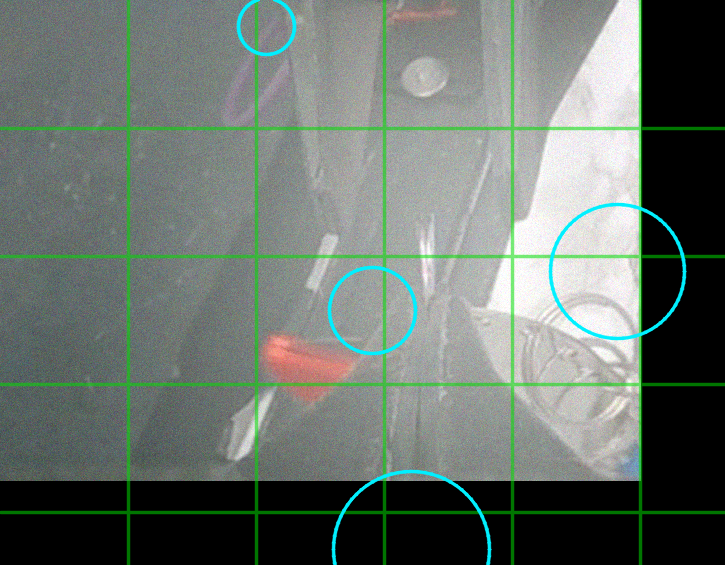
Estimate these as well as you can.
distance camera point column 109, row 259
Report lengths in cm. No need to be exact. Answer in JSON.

{"result_cm": 56}

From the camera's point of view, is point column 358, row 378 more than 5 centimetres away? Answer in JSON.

{"result": true}

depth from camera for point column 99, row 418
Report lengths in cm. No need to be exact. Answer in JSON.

{"result_cm": 51}

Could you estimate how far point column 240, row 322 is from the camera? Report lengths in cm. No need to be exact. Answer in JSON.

{"result_cm": 51}

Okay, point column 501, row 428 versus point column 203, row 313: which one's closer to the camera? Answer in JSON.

{"result": "point column 501, row 428"}

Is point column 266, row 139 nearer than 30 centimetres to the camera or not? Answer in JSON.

{"result": false}

